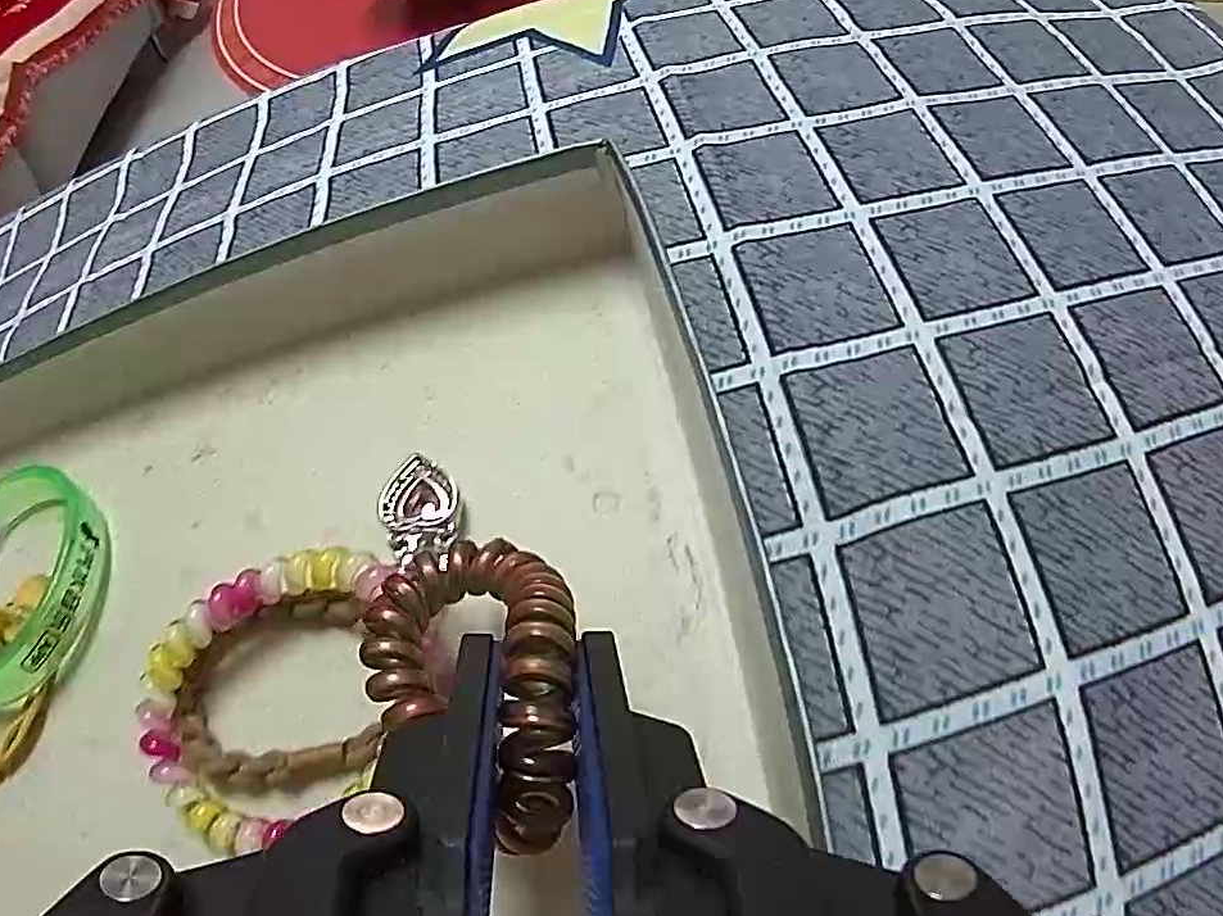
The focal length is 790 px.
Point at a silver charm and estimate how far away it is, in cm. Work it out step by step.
Pixel: (419, 503)
Edges: (380, 522), (456, 489)
Apparent size = √((456 − 380)² + (522 − 489)²) = 83 px
True size ≈ 1.9 cm
Depth = focal length × true size ÷ apparent size = 790 × 1.9 ÷ 83 = 18.1 cm
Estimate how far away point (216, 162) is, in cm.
30.2
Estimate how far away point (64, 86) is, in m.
1.26
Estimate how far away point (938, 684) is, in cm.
12.8
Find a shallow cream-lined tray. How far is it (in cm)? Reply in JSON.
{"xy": [497, 330], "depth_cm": 19.8}
